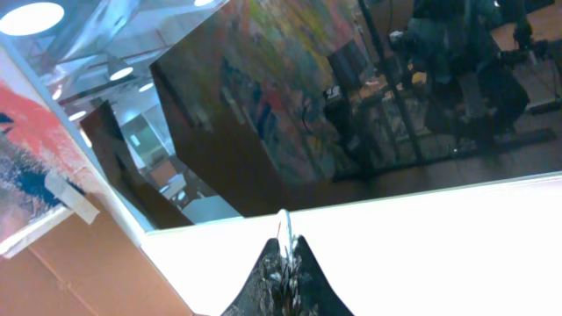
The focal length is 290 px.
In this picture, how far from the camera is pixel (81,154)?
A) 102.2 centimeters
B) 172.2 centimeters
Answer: A
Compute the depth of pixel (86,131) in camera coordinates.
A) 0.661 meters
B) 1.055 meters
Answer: B
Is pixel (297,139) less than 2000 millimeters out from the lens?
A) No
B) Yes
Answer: B
